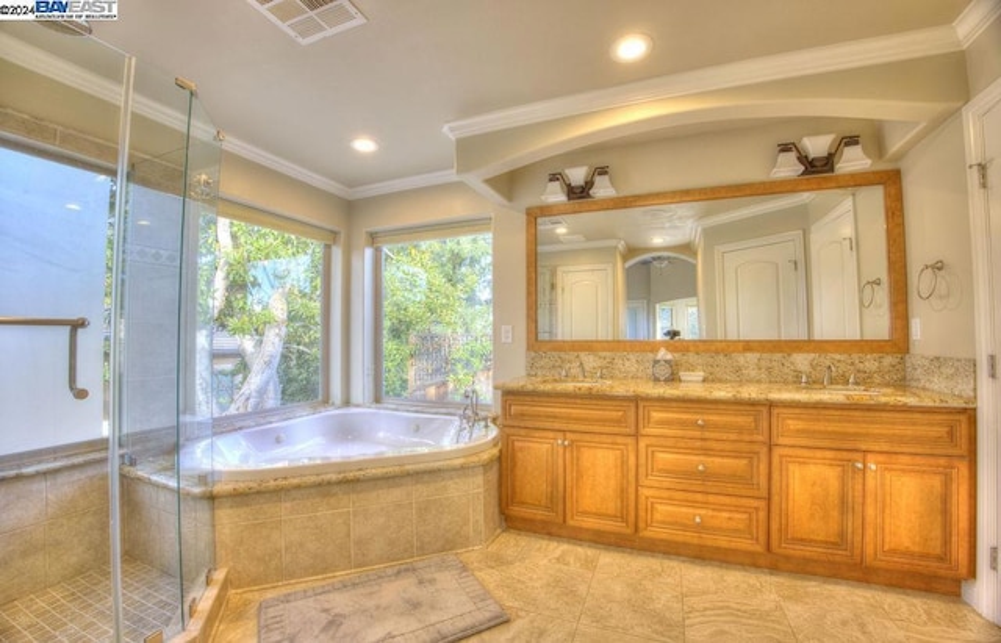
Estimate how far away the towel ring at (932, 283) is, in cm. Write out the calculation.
Edge pixels: (939, 259), (924, 300)
Actual span ≈ 21.4 cm
Span in the image = √((939 - 924)² + (300 - 259)²) = 44 px
Focal length ≈ 430 px
Distance from the camera = focal length × actual span / span in the image = 430 × 21.4 / 44 = 209.1 cm
